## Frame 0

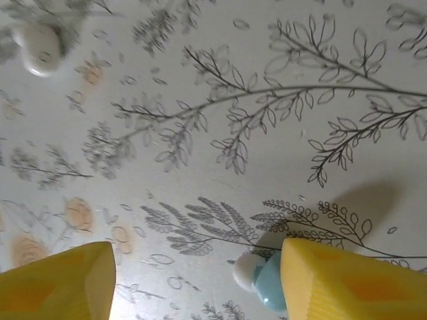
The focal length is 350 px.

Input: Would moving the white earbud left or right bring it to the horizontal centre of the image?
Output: right
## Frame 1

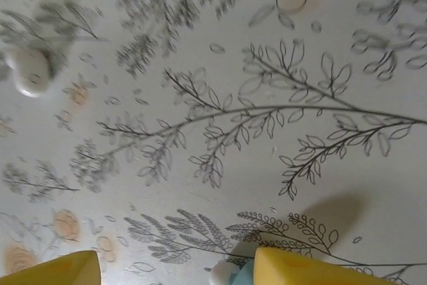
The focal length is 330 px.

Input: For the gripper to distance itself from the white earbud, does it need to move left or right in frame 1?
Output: right
